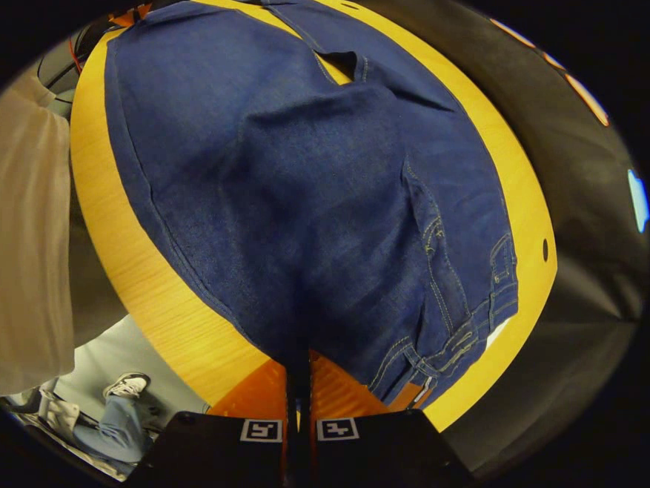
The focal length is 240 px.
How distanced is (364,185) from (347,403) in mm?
158

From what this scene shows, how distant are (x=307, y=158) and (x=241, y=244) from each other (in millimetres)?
81

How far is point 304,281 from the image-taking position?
0.515 feet

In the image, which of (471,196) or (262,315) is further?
(471,196)

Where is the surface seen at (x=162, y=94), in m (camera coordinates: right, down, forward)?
(-0.122, -0.139, 0.120)

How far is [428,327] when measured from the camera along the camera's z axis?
0.632 ft

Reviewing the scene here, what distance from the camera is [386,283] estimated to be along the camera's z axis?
0.17 meters

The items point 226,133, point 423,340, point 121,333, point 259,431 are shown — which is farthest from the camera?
point 121,333

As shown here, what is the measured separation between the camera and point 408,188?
19.1cm

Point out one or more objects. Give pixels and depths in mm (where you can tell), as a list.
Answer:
- table (141, 279)
- shoe (126, 385)
- belt-looped waistband (474, 316): 215 mm
- jeans (296, 205): 158 mm

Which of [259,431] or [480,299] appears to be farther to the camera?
[480,299]

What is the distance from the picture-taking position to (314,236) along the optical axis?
0.16 metres

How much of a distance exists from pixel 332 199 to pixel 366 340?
0.12 m

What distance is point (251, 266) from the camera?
14.5 centimetres

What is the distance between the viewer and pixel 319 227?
0.532 feet

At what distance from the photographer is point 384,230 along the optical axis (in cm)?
17.9

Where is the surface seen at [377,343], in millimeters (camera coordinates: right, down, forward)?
(43, 87, 170)

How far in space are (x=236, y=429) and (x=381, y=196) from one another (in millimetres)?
184
